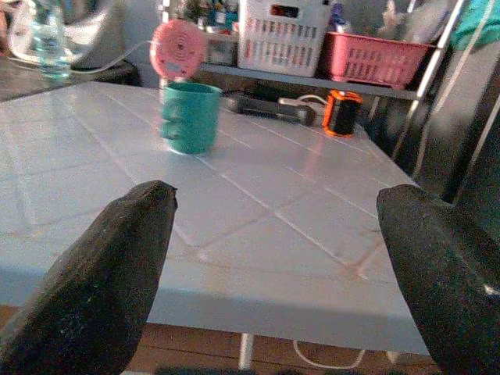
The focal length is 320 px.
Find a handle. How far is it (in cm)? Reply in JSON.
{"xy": [170, 132], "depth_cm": 45.0}
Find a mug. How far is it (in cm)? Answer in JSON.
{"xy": [191, 103], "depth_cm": 42.3}
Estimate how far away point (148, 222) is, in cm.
7.9
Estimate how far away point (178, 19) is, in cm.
83.8
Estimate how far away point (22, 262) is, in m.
0.236
